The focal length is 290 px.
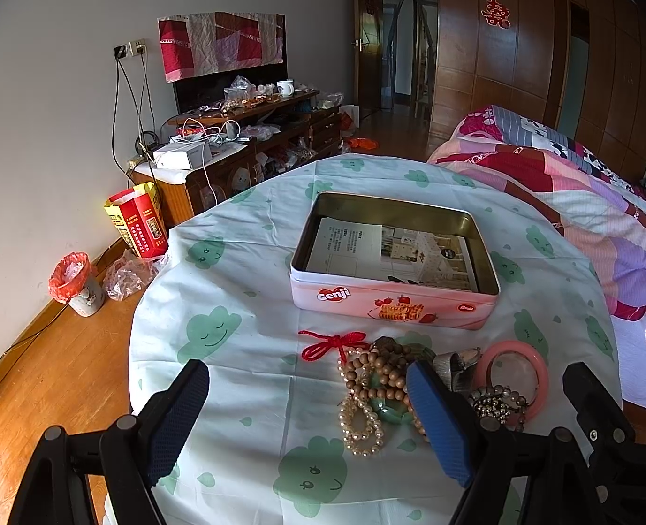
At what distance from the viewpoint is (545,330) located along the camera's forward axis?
24.5cm

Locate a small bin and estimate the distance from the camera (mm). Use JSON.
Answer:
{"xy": [78, 285], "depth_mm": 860}

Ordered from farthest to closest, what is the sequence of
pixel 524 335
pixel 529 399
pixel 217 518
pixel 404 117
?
pixel 404 117 → pixel 524 335 → pixel 529 399 → pixel 217 518

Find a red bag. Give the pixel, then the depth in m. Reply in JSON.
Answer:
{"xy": [137, 224], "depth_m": 1.102}

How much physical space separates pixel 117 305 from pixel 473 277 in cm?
130.5

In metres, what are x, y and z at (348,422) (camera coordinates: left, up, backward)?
(-0.019, -0.111, -0.181)

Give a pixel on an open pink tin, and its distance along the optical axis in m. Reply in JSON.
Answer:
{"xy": [391, 306], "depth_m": 0.254}

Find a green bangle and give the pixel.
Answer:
(385, 407)

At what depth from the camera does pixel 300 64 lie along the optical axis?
1.929 metres

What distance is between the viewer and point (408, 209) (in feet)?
1.154

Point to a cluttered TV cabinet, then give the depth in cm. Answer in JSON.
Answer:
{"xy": [250, 149], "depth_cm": 129.7}

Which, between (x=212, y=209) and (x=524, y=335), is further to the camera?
(x=212, y=209)

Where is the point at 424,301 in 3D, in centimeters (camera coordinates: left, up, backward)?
(-9.0, -3.3, -24.3)

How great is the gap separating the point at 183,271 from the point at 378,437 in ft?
0.826

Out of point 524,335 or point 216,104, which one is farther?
point 216,104

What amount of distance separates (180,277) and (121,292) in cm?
101.2

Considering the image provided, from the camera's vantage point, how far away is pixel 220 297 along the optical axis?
26.4cm

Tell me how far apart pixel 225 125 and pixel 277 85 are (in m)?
0.491

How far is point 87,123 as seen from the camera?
849mm

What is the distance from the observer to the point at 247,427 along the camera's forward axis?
0.576 ft

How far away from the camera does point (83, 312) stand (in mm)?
944

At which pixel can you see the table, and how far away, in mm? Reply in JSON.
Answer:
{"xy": [233, 384], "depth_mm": 201}

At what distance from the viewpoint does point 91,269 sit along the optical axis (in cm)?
95.2
